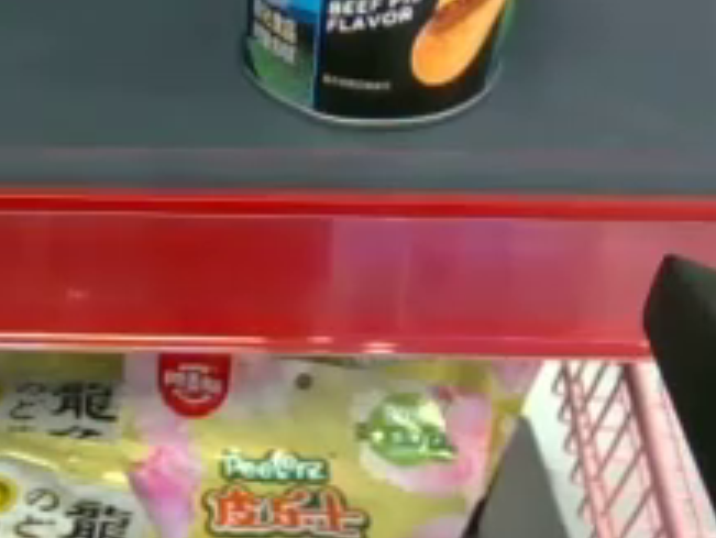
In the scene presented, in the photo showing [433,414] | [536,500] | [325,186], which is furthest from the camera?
[536,500]

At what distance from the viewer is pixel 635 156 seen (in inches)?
10.38

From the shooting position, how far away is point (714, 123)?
0.903 feet

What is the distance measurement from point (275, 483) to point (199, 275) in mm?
267

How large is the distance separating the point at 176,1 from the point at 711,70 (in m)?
0.137

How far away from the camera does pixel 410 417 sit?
49.0 cm

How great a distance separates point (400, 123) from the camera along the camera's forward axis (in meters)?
0.262

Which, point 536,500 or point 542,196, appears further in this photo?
point 536,500

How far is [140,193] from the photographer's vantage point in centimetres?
24.7

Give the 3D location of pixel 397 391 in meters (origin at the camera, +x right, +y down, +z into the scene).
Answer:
(0.015, 0.055, 0.493)

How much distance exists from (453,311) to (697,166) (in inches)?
2.46

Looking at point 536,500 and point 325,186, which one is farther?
point 536,500

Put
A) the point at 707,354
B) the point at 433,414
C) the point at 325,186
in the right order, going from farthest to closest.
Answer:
the point at 433,414 → the point at 325,186 → the point at 707,354

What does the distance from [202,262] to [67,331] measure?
0.037 m

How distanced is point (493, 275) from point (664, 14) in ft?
0.302

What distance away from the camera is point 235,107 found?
263mm

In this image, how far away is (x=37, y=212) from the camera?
241mm

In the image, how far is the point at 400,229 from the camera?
0.844 ft

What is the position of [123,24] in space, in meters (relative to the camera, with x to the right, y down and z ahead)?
(-0.063, -0.065, 0.284)

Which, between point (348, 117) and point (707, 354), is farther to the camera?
point (348, 117)

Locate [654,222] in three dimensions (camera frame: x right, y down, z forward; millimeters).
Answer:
(65, -10, 266)

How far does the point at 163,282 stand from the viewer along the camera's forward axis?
0.828 feet

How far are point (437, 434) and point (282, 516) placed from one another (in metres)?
0.085
